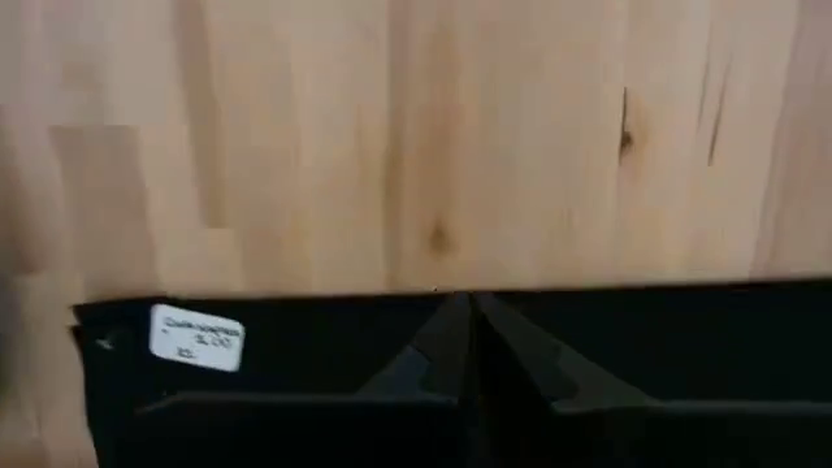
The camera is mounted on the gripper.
Tell me how to nudge the arm so it's aiming right at the white label located at (196, 337). Report lengths in cm. 14.4 centimeters to the left; 8.6 centimeters down
How much reach is still needed along the approach axis to get level with the white label located at (196, 337)? Report lengths in cm. Approximately 11.8 centimeters
